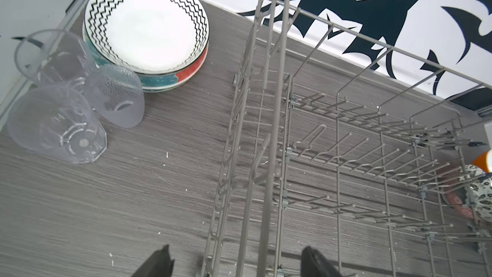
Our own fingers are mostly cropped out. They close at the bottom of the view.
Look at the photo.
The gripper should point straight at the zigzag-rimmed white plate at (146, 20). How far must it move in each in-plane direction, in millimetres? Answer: 170 millimeters to the left, then 129 millimeters up.
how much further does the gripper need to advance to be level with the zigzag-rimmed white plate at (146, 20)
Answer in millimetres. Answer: 391 millimeters.
